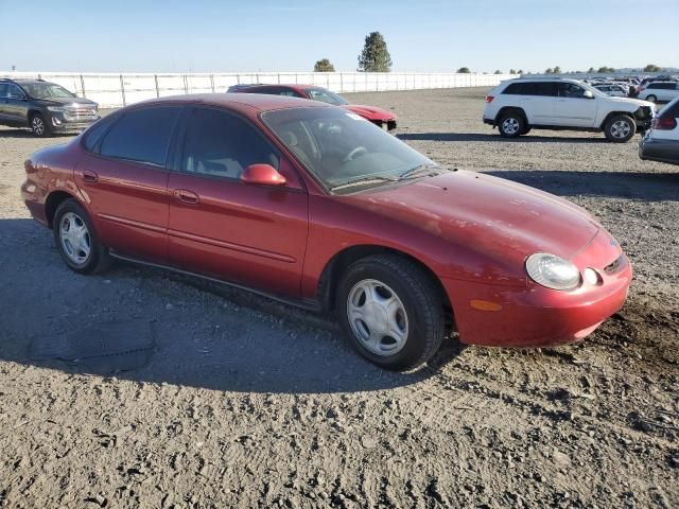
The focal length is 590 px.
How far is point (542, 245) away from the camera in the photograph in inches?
130

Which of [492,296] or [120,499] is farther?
[492,296]

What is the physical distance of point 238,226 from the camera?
156 inches

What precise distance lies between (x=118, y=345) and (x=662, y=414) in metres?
3.27

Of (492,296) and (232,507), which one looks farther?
(492,296)

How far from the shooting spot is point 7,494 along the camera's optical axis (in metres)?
2.51

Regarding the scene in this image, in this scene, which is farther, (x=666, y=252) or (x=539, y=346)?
(x=666, y=252)

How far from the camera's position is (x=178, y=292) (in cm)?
480

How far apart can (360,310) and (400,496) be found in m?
1.30

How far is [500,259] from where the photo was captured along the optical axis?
3.13 metres

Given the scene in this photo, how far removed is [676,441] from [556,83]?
16.0 meters

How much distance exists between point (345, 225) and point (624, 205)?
5946mm

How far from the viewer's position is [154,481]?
2582 millimetres

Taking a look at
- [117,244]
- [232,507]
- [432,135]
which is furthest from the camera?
[432,135]

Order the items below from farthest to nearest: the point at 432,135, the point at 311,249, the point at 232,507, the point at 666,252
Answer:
the point at 432,135 > the point at 666,252 > the point at 311,249 > the point at 232,507

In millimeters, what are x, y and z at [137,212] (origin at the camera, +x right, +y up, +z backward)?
(-1583, 328, -4586)

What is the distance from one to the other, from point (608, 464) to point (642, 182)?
8406mm

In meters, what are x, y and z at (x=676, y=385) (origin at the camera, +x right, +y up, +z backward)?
(1.89, -0.74, -3.29)

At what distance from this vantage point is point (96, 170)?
16.0 feet

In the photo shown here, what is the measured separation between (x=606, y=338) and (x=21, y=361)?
3.77 meters

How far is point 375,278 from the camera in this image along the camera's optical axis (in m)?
3.42

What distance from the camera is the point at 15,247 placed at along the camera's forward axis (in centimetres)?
603

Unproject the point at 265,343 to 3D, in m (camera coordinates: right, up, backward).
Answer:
(-0.49, -0.59, -3.89)
